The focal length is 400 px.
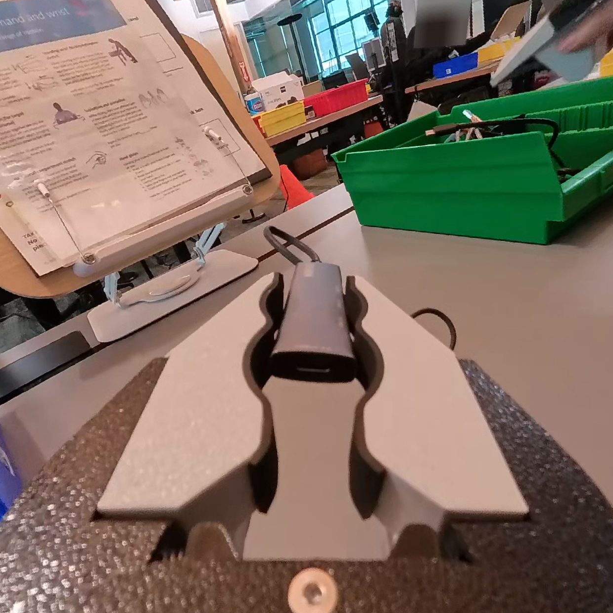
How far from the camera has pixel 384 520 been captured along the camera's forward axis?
73 mm

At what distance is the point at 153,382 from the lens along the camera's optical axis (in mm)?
88

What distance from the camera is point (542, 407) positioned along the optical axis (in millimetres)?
212

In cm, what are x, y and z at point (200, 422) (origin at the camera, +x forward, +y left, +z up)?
(7.8, 2.1, -2.3)

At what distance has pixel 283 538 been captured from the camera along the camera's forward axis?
0.629 feet

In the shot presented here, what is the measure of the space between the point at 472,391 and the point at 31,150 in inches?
18.74

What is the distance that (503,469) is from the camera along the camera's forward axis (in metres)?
0.068

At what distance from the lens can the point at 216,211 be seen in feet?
1.500

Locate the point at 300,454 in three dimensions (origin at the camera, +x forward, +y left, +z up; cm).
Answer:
(23.5, 0.3, -9.0)

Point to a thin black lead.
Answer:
[283, 245]

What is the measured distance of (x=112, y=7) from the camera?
48.5 cm

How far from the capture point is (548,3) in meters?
3.624

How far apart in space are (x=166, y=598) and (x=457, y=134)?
45.5cm

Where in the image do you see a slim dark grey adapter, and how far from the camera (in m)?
[316, 327], 0.108 m

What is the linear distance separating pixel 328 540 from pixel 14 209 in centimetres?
40.3

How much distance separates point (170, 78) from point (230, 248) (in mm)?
257

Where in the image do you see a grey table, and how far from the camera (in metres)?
(612, 335), 0.242 metres
